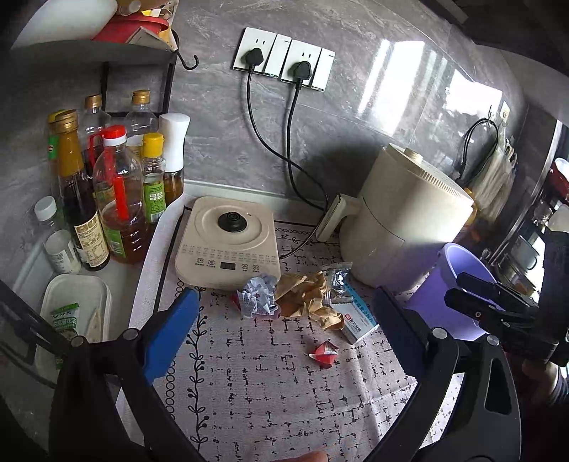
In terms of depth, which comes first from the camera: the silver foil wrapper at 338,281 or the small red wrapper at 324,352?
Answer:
the small red wrapper
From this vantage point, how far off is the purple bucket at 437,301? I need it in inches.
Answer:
10.7 in
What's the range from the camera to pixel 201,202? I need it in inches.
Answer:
17.2 in
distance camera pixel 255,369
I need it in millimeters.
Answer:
242 mm
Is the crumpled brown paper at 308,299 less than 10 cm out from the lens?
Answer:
no
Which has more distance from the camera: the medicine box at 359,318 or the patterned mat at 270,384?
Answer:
the medicine box
